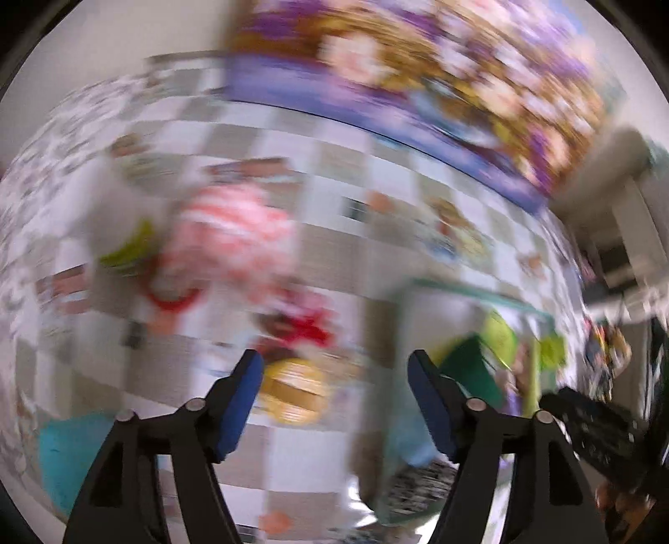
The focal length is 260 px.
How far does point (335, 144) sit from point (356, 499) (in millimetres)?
390

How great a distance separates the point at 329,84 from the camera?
0.831ft

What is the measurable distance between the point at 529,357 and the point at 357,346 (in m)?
0.240

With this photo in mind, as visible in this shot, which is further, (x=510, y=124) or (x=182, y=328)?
(x=510, y=124)

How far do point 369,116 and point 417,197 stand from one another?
0.433ft

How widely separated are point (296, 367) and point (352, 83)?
33.2 centimetres

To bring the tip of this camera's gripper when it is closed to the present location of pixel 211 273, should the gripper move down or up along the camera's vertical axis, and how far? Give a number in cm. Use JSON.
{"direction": "up", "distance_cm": 4.5}

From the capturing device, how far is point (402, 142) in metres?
0.319

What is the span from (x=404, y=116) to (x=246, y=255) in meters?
0.292

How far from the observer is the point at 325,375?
20.7 centimetres

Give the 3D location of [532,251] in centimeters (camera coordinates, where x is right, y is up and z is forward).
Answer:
(35.7, 6.5, 35.6)

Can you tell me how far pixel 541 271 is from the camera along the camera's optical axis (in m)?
0.352

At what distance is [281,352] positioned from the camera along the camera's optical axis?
7.95 inches

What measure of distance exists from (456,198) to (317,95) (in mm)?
239

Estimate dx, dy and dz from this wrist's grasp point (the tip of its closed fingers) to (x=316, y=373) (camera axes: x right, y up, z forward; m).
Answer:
(-0.013, -0.030, 0.057)

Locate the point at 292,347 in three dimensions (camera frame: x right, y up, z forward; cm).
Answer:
(-3.4, -5.0, 20.6)

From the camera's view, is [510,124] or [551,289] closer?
[510,124]

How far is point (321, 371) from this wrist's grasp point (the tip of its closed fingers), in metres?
0.085

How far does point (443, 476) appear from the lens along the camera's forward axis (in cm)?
16.4

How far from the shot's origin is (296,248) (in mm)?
232

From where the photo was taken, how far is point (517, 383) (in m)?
0.240

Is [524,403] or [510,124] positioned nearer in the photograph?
[524,403]

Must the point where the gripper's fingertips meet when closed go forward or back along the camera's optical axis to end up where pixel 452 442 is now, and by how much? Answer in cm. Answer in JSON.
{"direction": "back", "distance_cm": 6.9}

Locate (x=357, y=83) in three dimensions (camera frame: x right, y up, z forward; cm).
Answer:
(3.1, 26.1, 25.2)

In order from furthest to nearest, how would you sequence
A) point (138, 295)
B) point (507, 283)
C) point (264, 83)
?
1. point (507, 283)
2. point (264, 83)
3. point (138, 295)

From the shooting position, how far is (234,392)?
0.078 metres

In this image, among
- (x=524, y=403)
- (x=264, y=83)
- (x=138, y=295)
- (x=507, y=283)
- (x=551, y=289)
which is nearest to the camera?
(x=138, y=295)
